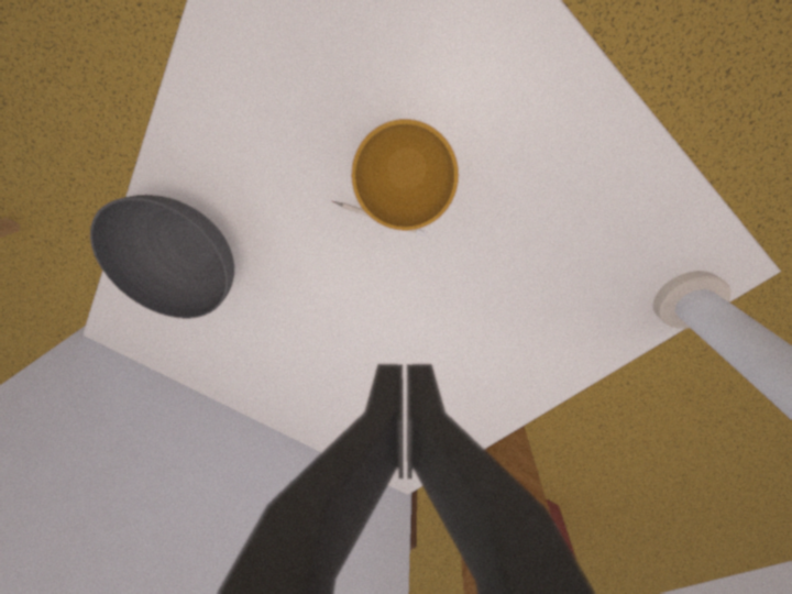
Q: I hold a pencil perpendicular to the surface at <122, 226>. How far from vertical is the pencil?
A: Around 57 degrees
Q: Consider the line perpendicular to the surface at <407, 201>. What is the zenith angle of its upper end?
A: Around 51 degrees
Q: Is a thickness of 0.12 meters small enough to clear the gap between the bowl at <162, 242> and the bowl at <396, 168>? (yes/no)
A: Yes
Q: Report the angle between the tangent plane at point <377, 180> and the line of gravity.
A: Around 39 degrees
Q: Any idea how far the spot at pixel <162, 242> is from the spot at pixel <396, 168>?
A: Around 0.37 meters
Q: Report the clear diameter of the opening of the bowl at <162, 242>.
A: Around 0.17 meters
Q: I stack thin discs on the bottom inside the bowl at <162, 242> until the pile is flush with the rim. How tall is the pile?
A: Around 0.07 meters
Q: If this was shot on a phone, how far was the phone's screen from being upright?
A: Around 58 degrees
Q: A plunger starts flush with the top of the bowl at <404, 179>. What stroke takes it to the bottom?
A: Around 0.06 meters
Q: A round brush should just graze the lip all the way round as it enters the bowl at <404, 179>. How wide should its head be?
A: Around 0.11 meters
